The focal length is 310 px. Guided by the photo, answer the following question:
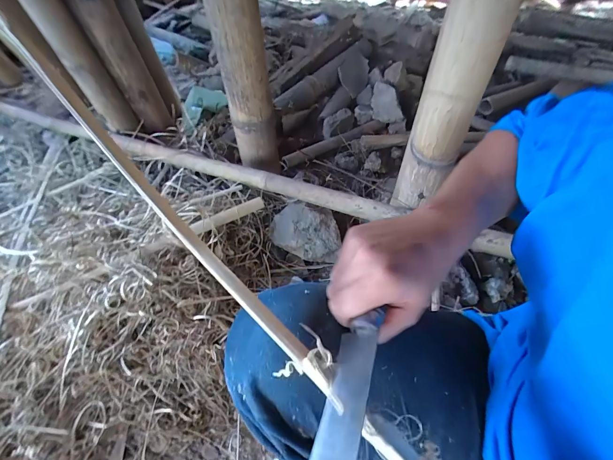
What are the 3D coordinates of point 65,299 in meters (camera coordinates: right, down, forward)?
(-0.438, 0.126, 0.566)

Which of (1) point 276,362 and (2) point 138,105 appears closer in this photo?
(1) point 276,362

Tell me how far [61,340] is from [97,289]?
94 millimetres

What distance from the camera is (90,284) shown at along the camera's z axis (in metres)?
0.574

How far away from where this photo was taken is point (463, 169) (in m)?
0.334

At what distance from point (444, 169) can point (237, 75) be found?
1.454ft

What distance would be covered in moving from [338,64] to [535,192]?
1139 mm

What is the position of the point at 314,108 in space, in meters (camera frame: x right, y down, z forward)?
(0.029, -0.434, 1.117)

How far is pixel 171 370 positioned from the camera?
56.8 cm

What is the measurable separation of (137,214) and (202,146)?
0.988 ft

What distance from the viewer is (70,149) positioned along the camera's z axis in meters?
1.034

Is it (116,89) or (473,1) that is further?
(116,89)

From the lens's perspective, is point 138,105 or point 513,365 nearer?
point 513,365

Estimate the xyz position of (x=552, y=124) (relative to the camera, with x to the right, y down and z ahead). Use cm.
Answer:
(22.6, -9.7, 28.7)

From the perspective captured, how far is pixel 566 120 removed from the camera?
272 millimetres

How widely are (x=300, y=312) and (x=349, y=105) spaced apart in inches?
44.67

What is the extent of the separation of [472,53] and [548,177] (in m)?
0.199

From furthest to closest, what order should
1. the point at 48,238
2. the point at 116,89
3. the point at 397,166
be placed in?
the point at 397,166, the point at 116,89, the point at 48,238

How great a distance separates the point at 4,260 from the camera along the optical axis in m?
0.675

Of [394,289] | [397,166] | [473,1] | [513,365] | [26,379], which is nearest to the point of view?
[394,289]

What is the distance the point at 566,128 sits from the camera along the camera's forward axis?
0.878 feet

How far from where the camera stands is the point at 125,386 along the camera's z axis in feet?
1.801

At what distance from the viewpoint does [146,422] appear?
1.801 ft
